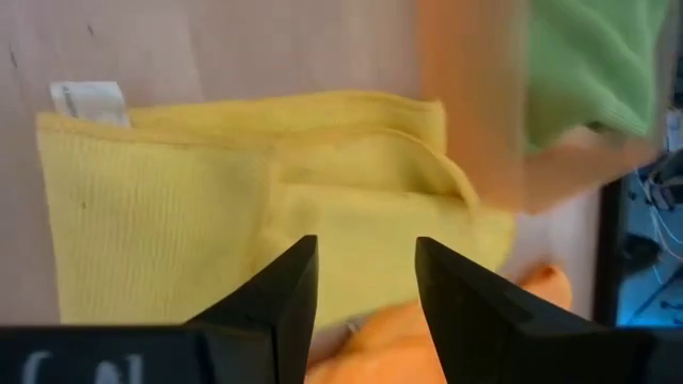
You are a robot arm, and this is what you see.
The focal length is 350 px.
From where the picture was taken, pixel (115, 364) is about 3.7 centimeters away.
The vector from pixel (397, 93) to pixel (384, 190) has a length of 5.9 centimeters.
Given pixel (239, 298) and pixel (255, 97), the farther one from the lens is pixel (255, 97).
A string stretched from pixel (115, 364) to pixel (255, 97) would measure 14.1 centimeters.
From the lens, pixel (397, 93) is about 20.5 centimeters away.
